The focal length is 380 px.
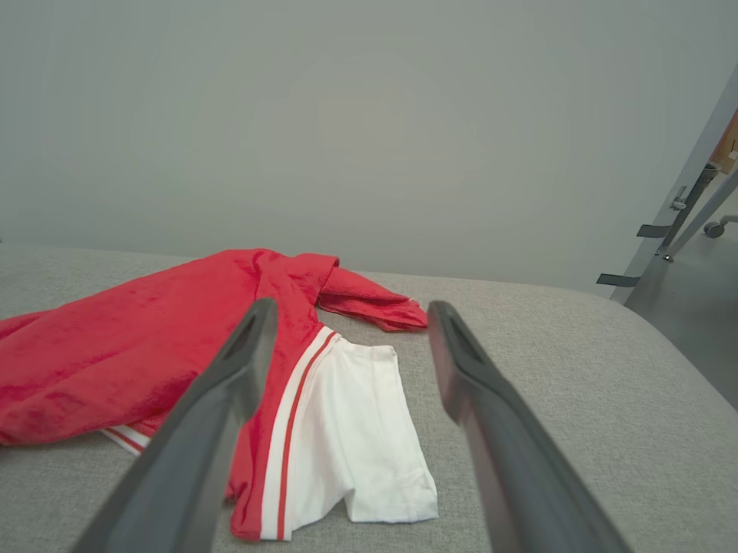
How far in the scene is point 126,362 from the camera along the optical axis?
0.207 m

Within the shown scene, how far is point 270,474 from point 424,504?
3.48 inches

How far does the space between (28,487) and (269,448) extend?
0.131m

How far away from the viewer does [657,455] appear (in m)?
0.275

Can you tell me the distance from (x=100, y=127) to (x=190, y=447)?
63.0 cm

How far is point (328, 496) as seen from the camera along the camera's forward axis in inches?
8.02

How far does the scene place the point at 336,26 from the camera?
43.5 cm

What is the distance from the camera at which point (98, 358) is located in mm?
214

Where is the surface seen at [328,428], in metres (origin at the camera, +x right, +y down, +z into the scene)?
(-0.026, 0.095, 0.234)

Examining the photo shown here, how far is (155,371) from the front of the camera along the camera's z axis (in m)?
0.207

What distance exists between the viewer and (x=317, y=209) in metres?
0.563

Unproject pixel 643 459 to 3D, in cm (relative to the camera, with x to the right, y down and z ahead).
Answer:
(18.8, 12.6, 26.9)

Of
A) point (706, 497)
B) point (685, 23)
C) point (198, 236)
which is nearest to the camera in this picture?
point (706, 497)

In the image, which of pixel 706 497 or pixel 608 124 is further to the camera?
pixel 608 124

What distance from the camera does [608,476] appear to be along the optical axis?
254 mm

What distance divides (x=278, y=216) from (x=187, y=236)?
0.168 meters

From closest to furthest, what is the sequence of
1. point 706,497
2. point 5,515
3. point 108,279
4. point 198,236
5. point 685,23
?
point 5,515
point 706,497
point 108,279
point 685,23
point 198,236

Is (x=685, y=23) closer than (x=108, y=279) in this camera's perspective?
No

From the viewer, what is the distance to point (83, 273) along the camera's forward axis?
13.87 inches

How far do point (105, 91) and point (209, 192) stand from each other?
191 mm

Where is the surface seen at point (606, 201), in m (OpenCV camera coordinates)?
(0.322, -0.102, 0.536)

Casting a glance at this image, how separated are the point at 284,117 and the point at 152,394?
0.404 meters
